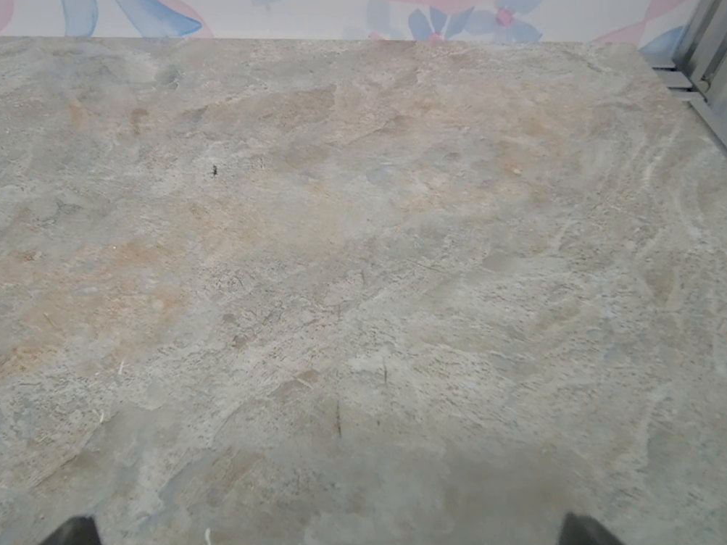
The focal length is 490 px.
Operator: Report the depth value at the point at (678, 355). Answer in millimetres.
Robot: About 219 mm from the camera.
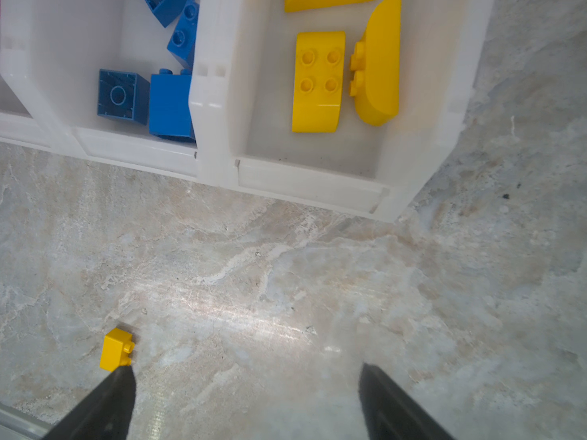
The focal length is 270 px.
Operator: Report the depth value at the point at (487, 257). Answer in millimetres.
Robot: About 221 mm from the camera.
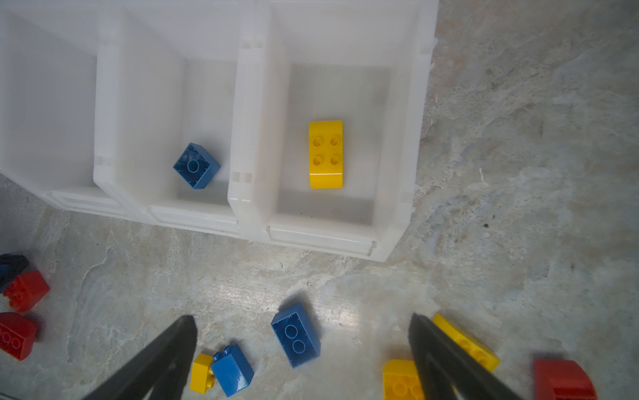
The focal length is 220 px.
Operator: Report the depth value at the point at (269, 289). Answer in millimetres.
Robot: About 251 mm from the camera.
